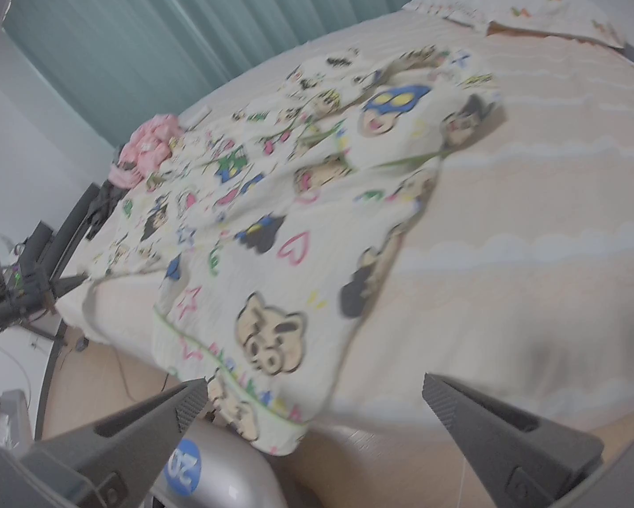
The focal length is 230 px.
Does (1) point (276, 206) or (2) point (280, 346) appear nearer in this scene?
(2) point (280, 346)

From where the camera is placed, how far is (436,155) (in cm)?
13.9

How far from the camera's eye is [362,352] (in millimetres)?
103

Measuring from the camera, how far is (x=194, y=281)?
0.555ft

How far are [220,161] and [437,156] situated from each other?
26.7 centimetres

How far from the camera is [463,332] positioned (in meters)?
0.089

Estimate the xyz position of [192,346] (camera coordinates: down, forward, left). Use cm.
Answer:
(6.5, 14.1, 8.8)

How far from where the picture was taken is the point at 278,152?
235mm

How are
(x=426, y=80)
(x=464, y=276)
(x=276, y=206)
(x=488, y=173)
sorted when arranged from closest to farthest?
(x=464, y=276) → (x=488, y=173) → (x=276, y=206) → (x=426, y=80)

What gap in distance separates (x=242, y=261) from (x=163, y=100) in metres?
2.257

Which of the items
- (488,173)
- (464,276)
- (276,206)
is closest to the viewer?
(464,276)

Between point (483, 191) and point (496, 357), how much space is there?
9.3 cm

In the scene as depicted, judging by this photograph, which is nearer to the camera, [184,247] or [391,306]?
[391,306]

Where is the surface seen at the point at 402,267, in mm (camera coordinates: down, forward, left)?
(7, 115, -44)

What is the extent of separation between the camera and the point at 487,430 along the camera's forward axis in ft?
0.148

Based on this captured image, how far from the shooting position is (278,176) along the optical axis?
18.0 centimetres

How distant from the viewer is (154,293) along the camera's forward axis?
0.200 metres

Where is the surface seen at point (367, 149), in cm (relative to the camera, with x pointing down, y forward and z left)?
(-6.7, 14.0, -3.3)

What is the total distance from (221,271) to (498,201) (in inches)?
7.35

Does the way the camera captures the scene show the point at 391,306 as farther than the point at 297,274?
No

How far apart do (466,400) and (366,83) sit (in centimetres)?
29.8

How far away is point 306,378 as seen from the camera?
105 mm

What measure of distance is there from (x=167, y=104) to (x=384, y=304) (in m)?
2.333
